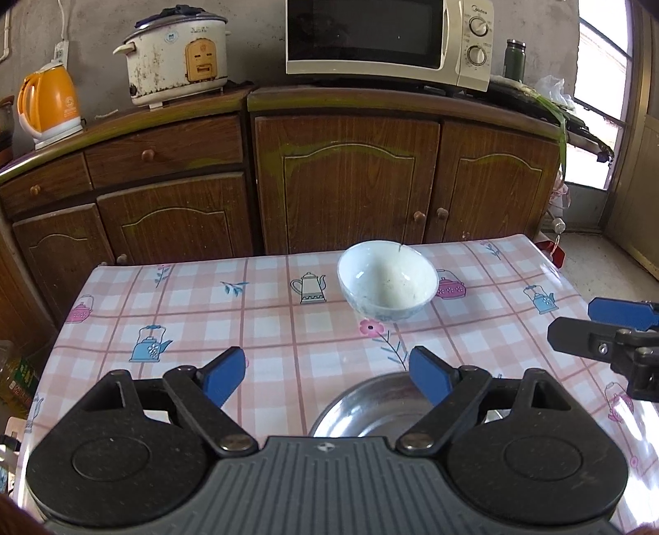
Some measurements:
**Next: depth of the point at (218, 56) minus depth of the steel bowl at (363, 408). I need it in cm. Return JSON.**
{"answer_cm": 24.7}

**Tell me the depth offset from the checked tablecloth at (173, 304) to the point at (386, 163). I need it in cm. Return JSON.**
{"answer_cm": 14.7}

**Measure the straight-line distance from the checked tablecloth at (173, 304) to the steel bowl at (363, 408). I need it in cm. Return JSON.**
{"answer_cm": 26.6}

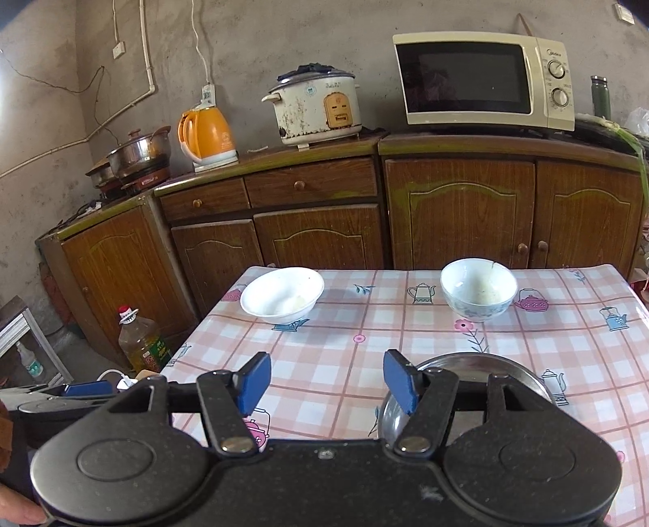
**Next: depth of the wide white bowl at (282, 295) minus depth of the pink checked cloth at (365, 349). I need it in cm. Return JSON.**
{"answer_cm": 13.2}

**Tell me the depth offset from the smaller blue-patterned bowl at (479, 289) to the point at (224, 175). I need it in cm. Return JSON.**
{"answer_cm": 33.1}

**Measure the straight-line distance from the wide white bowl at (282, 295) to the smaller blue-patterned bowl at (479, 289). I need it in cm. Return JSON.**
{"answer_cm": 36.7}

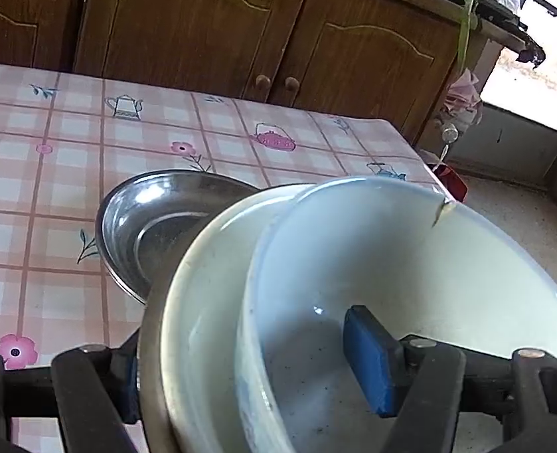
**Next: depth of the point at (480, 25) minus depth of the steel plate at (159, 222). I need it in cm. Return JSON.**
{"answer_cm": 41.8}

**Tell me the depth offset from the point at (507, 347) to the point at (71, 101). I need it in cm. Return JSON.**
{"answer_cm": 36.9}

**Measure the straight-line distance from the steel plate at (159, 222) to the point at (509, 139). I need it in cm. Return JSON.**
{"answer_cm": 177.0}

